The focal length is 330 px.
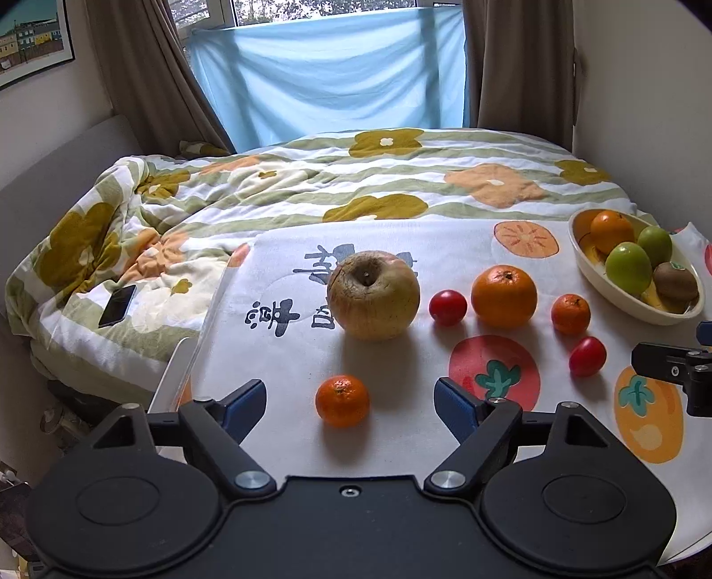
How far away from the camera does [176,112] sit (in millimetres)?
1288

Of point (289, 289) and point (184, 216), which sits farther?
point (184, 216)

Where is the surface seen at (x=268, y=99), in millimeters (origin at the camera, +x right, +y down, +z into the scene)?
(-398, -1022, 1351)

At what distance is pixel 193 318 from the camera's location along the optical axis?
1.930 ft

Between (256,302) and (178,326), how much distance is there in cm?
34.3

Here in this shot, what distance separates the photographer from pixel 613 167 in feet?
3.008

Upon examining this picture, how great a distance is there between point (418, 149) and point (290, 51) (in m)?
0.841

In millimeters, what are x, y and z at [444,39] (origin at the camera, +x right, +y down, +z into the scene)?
(437, -1245, 1108)

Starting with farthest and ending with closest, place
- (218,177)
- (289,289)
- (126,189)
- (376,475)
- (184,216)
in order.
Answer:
(218,177) > (184,216) > (126,189) > (289,289) > (376,475)

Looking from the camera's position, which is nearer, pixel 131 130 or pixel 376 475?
pixel 376 475

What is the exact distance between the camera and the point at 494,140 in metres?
1.038

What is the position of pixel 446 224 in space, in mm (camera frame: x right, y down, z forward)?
(119, -104, 389)

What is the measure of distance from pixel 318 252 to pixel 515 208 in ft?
2.016

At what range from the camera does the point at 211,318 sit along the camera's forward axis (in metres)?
0.305

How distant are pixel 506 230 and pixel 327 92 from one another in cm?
137.3

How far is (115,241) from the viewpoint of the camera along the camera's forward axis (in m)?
0.745

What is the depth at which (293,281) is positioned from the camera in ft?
1.129

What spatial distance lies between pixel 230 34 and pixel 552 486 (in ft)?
5.904

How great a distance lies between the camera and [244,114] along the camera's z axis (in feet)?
4.584

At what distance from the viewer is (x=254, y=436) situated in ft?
0.743

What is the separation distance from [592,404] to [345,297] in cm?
21.4

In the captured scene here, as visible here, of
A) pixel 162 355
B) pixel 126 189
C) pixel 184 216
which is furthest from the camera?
pixel 184 216

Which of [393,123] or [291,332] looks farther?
[393,123]
